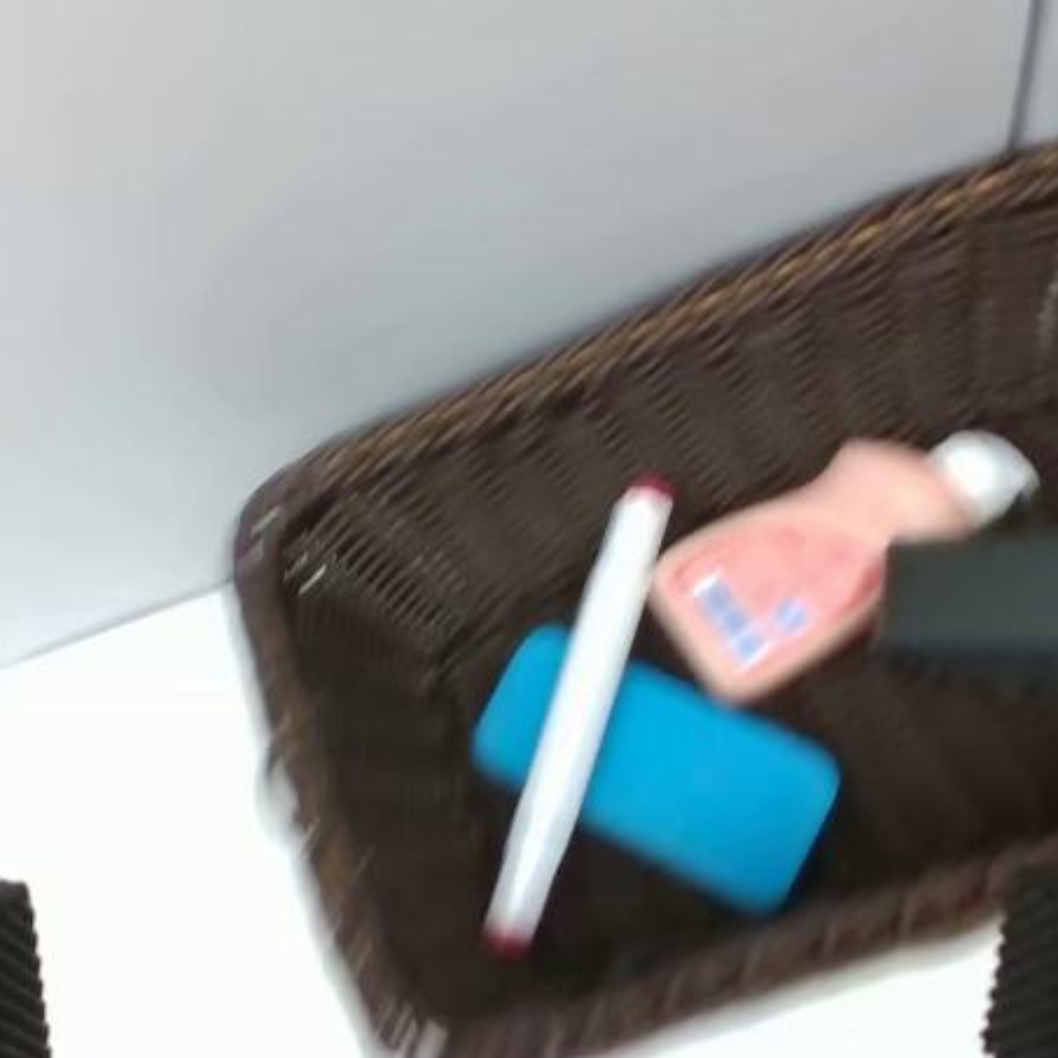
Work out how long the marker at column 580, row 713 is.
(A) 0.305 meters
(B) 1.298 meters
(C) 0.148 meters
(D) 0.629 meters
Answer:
C
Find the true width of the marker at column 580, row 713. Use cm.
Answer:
1.9 centimeters
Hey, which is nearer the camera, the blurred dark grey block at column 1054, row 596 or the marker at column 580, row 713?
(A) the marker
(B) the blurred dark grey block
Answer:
B
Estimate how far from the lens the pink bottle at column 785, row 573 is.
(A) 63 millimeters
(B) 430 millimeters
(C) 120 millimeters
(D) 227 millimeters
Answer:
B
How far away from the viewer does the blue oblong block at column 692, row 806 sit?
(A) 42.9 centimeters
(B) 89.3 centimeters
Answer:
A
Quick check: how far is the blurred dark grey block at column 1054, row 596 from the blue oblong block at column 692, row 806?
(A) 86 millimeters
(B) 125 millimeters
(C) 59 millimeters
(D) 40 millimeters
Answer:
B
